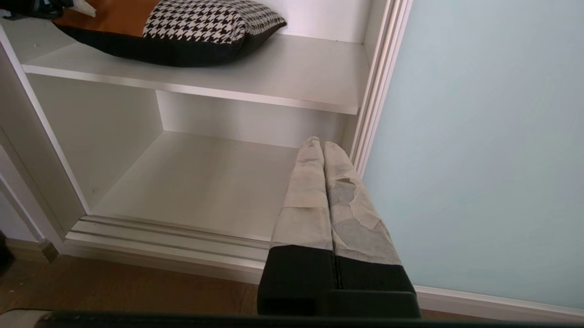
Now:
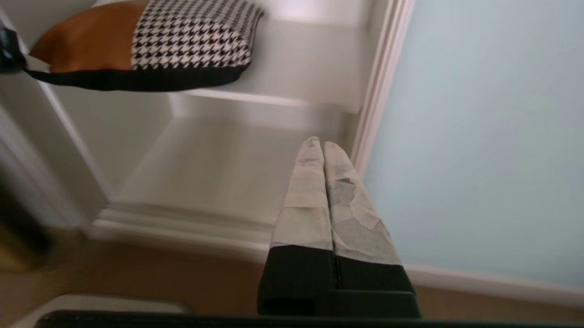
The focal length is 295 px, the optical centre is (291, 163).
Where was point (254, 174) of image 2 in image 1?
[245, 189]
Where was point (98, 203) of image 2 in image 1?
[73, 214]
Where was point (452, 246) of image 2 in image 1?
[456, 262]
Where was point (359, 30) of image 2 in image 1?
[354, 45]
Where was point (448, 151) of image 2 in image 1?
[452, 150]
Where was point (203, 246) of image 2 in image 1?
[186, 263]
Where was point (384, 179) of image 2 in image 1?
[384, 183]
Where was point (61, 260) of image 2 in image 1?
[25, 277]
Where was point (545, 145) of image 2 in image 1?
[553, 144]
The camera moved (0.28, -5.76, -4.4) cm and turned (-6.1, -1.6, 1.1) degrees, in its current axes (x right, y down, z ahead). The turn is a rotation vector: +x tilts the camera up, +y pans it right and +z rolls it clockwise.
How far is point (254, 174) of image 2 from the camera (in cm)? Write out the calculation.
Match in image 1: (245, 189)
Lens distortion: small
Corrected for the turn = (245, 189) rotated by (6.1, 1.6, -1.1) degrees = (254, 158)
Parallax in y = 158 - 174 = -16 px
Pixels from centre = 158 - 163 = -5 px
Depth = (focal length · move down - pixels from centre · move ahead) / parallax = (295 · (-5.76) - (-5) · (-4.4)) / (-16) = (-1699.2 - 22) / (-16) = -1721.2 / (-16) = 107.6 cm
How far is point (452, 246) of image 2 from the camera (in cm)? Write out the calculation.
Match in image 1: (456, 262)
Lens distortion: small
Corrected for the turn = (456, 262) rotated by (6.1, 1.6, -1.1) degrees = (464, 226)
Parallax in y = 226 - 246 = -20 px
Pixels from centre = 226 - 163 = 63 px
Depth = (focal length · move down - pixels from centre · move ahead) / parallax = (295 · (-5.76) - 63 · (-4.4)) / (-20) = (-1699.2 - (-277.2)) / (-20) = -1422 / (-20) = 71.1 cm
